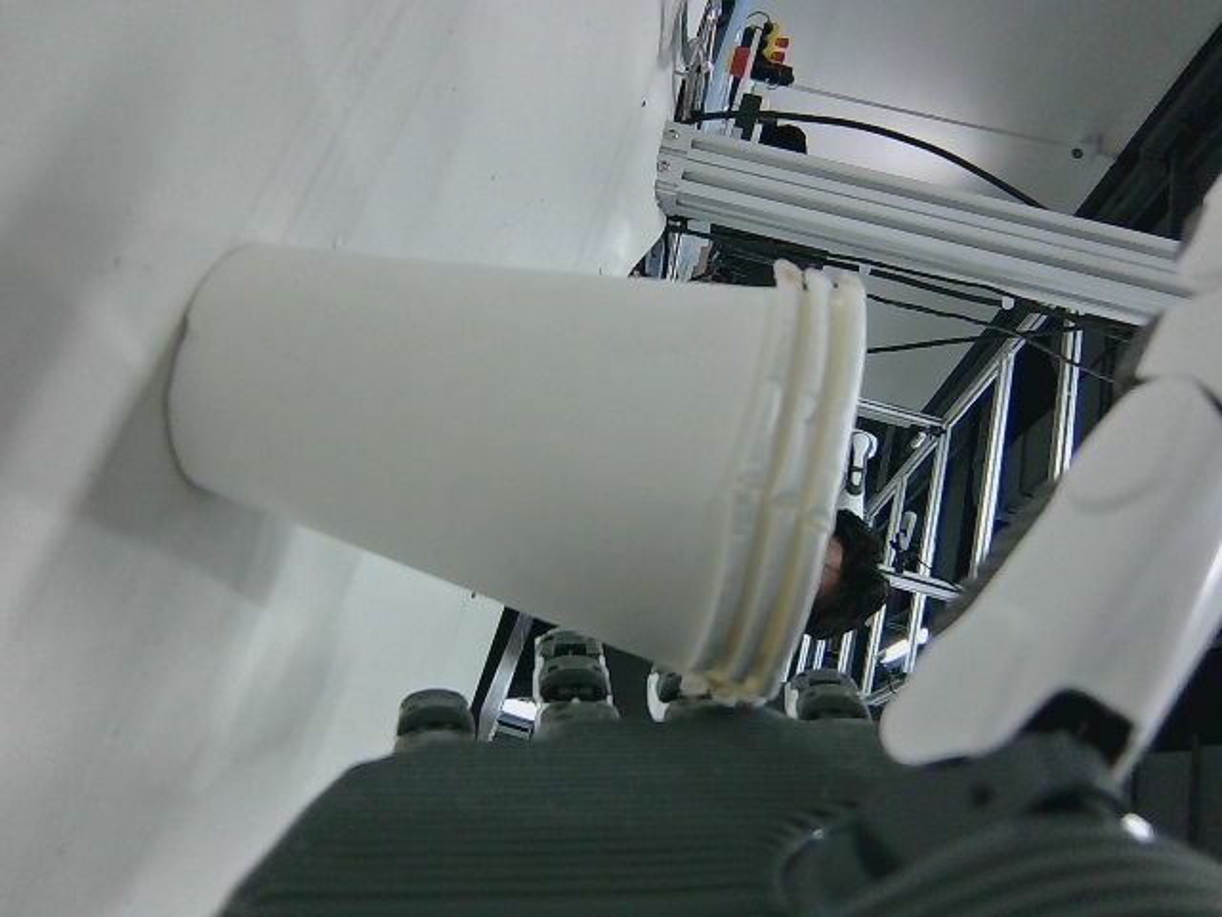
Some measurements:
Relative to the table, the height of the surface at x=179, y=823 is 0 centimeters.
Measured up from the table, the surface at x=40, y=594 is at 0 centimeters.
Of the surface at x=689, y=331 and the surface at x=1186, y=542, the surface at x=689, y=331 is lower.
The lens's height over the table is 10 centimeters.
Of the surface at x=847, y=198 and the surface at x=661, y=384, the surface at x=847, y=198 is higher.
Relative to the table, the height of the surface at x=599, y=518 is 8 centimeters.
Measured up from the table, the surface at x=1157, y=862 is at 14 centimeters.
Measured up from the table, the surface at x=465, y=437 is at 6 centimeters.
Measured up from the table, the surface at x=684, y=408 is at 9 centimeters.
